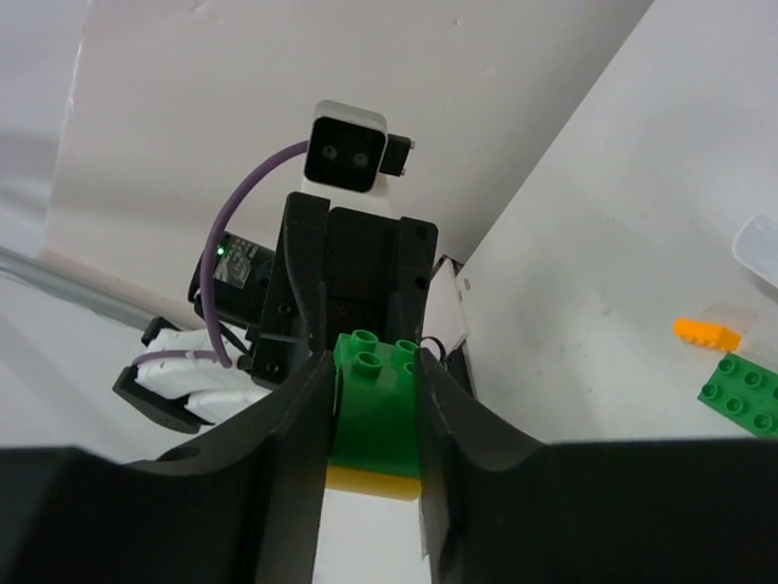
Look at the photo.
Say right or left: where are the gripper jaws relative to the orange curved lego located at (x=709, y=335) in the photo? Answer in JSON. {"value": "left"}
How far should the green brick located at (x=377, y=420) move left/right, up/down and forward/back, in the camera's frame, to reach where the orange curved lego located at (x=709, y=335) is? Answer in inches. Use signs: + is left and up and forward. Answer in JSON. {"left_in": -7.2, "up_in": 0.6, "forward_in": 5.0}
